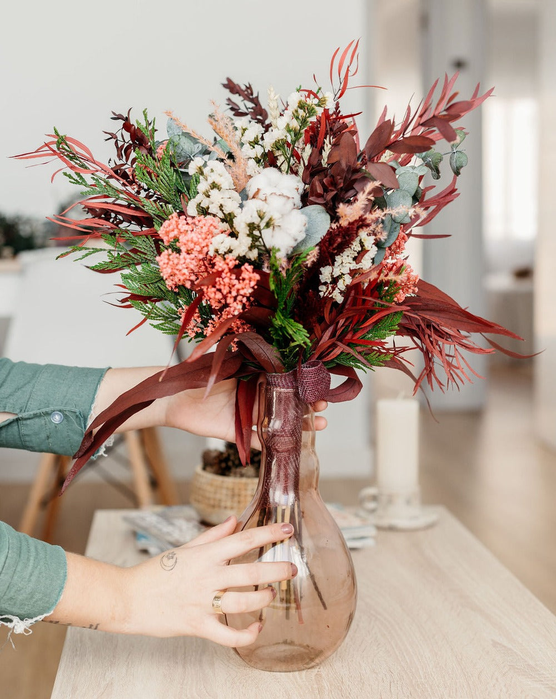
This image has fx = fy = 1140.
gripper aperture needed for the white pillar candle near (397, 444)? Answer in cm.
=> It measures about 5.7 cm.
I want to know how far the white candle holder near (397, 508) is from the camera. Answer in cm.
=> Depth: 153.5 cm.
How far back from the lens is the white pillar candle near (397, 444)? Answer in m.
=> Its depth is about 1.558 m.
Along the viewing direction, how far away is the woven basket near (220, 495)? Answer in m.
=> It's about 1.452 m away.
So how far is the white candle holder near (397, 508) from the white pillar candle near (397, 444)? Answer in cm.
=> Roughly 8.7 cm.
